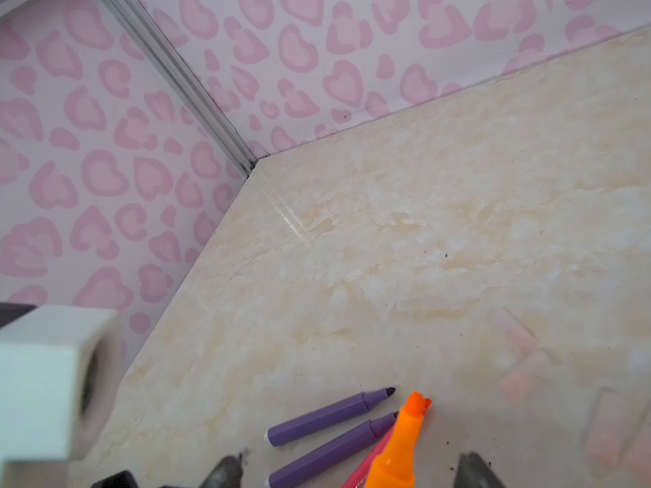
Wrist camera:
**Question:** Which would a lidar pulse from the camera bounce back from sooner: the orange pen at (392, 480) or the purple pen at (358, 403)?
**Answer:** the orange pen

**Question:** When rendering a z-buffer whose values increase with distance from the camera, which has the smaller value, the orange pen at (392, 480) or the purple pen at (358, 403)?
**Answer:** the orange pen

